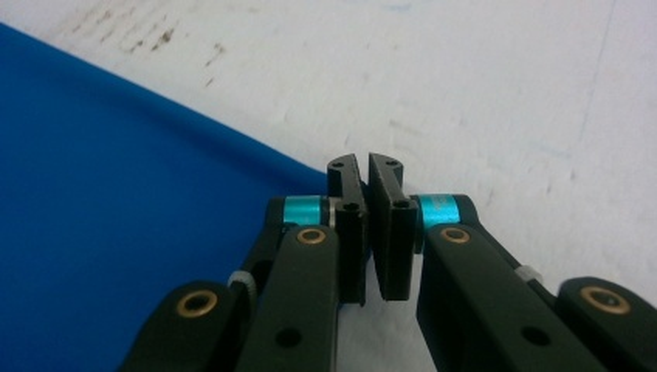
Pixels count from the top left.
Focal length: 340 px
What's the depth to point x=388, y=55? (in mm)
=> It's 151mm away.
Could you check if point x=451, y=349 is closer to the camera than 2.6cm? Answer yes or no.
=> no
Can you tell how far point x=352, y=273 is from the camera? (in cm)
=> It's roughly 8.3cm from the lens.
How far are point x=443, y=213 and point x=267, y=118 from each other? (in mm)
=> 86mm
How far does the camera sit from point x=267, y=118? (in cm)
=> 14.0cm, roughly.
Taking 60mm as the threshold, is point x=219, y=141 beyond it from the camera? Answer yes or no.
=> yes
